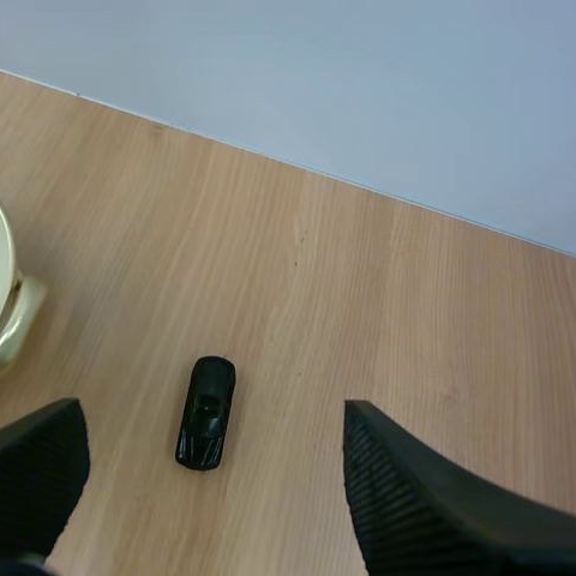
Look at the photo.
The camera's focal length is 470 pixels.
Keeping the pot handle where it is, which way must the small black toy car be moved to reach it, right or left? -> Left
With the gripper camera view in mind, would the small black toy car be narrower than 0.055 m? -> Yep
